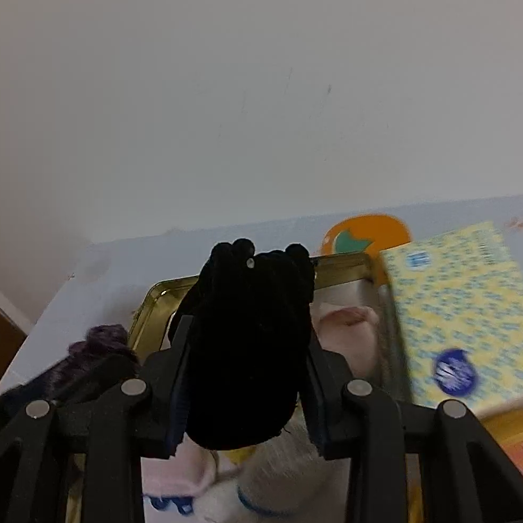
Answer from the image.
Operator: Planning a pinch grasp on the black scrunchie located at <247, 348>: how wide is it? (in inches)
Robot: 1.4
Operator: How far is the black scrunchie located at <247, 348> from where the picture was taken? (in inches)
Robot: 3.7
